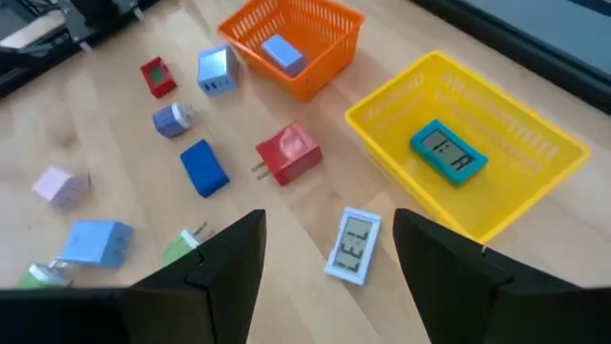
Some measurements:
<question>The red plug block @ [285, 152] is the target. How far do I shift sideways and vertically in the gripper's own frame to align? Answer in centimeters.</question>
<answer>left 3.0, down 3.9</answer>
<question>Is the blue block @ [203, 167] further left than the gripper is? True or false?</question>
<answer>True</answer>
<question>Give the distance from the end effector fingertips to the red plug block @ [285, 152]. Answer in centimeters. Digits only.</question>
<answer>21.2</answer>
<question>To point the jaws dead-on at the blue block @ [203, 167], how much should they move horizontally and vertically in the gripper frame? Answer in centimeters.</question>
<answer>left 12.3, down 6.3</answer>
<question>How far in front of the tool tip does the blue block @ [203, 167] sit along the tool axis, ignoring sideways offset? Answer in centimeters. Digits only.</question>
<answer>22.7</answer>
